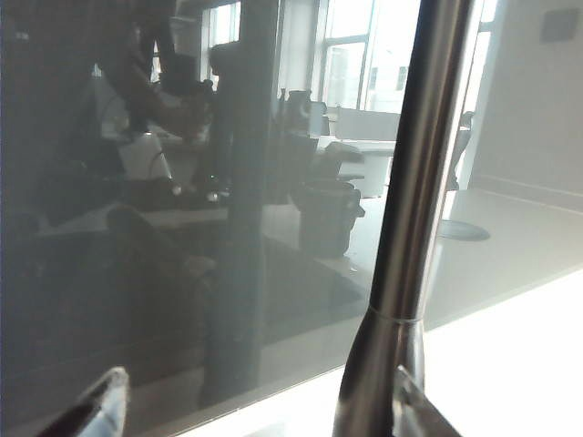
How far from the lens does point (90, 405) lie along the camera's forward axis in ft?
0.27

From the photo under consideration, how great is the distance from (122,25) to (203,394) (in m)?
0.18

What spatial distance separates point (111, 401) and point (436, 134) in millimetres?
138

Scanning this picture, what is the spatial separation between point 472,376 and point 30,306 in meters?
0.36

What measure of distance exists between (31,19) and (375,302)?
167 mm

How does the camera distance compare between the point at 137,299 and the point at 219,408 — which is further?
the point at 219,408

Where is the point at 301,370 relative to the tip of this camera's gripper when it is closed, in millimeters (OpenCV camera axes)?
(10, 60, 173)

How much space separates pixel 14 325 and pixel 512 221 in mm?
414

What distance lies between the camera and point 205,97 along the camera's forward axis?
0.18 m

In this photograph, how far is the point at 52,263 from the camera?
16.0 cm

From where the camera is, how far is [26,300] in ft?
0.52

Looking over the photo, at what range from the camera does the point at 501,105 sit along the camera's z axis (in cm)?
34.3

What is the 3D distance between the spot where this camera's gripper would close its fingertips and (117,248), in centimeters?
10.6

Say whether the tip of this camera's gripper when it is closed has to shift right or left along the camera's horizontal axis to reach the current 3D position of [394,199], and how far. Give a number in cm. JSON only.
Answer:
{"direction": "right", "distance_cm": 4.9}

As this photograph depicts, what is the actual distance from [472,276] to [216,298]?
0.909 feet

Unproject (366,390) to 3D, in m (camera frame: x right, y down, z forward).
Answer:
(0.030, 0.075, 0.183)

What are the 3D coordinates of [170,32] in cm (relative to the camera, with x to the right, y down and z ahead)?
(-5.0, -7.3, 16.2)

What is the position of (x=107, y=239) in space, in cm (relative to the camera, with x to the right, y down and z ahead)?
(-7.9, 0.8, 17.0)

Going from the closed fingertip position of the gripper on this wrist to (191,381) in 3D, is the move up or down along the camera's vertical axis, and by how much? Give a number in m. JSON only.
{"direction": "down", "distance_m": 0.046}

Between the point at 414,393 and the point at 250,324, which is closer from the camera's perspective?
the point at 414,393

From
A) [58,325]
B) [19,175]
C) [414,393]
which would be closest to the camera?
[414,393]

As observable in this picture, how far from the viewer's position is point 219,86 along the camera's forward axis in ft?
0.59

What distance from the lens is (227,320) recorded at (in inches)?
8.63

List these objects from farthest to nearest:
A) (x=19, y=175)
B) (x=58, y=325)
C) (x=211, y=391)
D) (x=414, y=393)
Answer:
1. (x=211, y=391)
2. (x=58, y=325)
3. (x=19, y=175)
4. (x=414, y=393)

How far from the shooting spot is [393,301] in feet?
0.59

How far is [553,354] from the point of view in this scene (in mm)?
440
